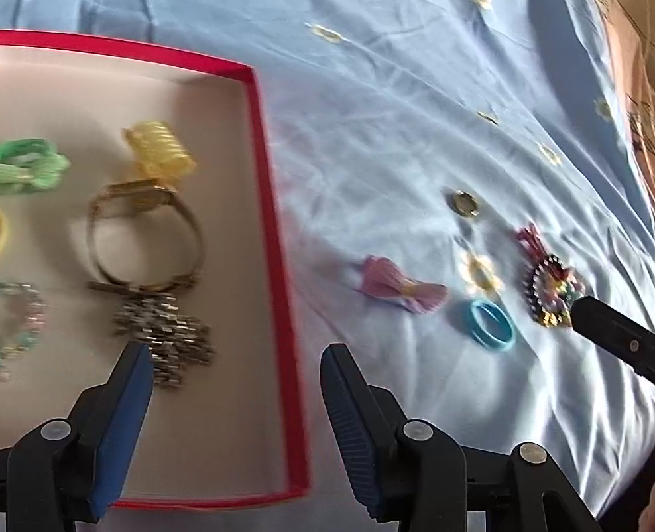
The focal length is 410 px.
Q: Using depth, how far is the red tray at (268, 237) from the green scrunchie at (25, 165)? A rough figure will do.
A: 0.13 m
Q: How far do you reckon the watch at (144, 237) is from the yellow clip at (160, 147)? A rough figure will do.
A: 0.05 m
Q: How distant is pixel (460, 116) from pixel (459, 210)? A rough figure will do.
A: 0.14 m
